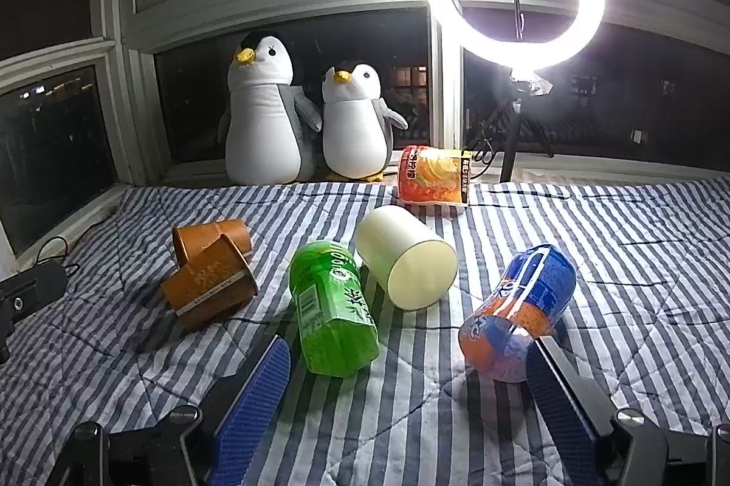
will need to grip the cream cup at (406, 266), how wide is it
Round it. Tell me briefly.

Around 7 centimeters across.

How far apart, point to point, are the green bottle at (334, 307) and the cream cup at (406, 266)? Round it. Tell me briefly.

My estimate is 8 centimeters.

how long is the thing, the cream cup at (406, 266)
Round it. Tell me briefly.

Roughly 11 centimeters.

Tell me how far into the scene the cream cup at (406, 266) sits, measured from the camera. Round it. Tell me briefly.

I'd estimate 33 centimeters.

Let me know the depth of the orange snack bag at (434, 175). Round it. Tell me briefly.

Somewhere near 50 centimeters.

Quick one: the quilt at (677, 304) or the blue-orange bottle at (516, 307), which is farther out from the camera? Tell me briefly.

I'd go with the quilt.

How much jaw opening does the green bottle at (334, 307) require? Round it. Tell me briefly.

Just about 6 centimeters.

